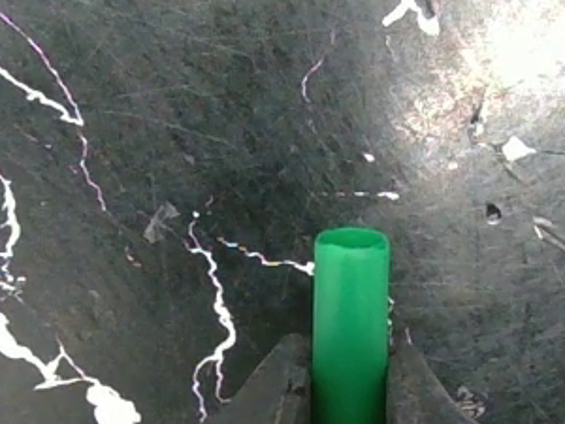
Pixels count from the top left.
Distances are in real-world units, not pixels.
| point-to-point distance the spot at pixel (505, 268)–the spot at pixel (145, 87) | 3.0 inches |
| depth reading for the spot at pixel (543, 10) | 5.7 inches |
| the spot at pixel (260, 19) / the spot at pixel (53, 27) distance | 1.4 inches |
